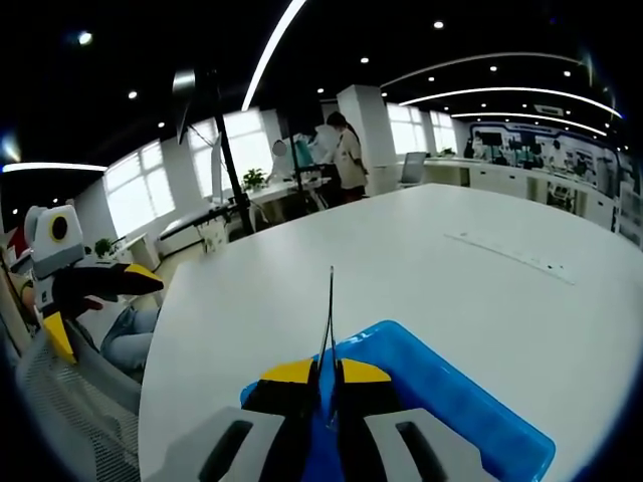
[request] Tell me: point [368, 128] or point [479, 394], which is nearer the camera?
[reply] point [479, 394]
[request] how far behind point [165, 301], depth-wise, is point [156, 216], in meters?
[reply] 2.79 meters
[request] Is it point [412, 166] or point [178, 175] that's farther from the camera?
[reply] point [178, 175]
[request] Has point [467, 251] got more than 0.16 meters of space between it and the camera? (Y/N)
[reply] Y
[request] In the actual world, point [368, 128] is how far from point [412, 166], in meters?
[reply] 1.76 meters
[request] Distance between point [467, 251] and point [165, 301] please
Measure in meters.
[reply] 0.60 meters
